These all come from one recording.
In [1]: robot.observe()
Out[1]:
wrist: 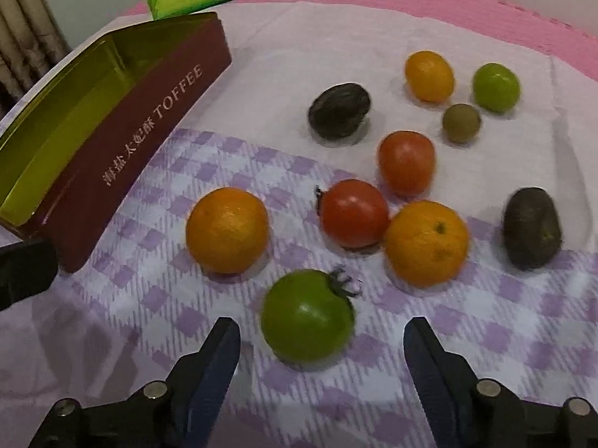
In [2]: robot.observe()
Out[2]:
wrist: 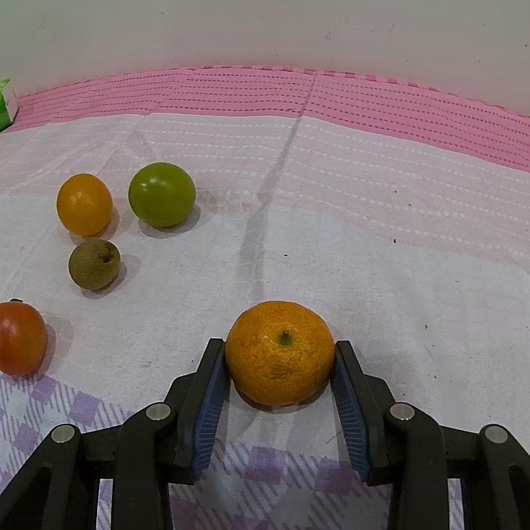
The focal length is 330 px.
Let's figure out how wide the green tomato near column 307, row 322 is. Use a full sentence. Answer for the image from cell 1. In reality, the green tomato near column 307, row 322 is 3.6 centimeters wide.
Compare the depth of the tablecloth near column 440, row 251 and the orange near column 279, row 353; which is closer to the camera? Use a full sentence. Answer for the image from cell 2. In the depth comparison of the tablecloth near column 440, row 251 and the orange near column 279, row 353, the closer one is the orange.
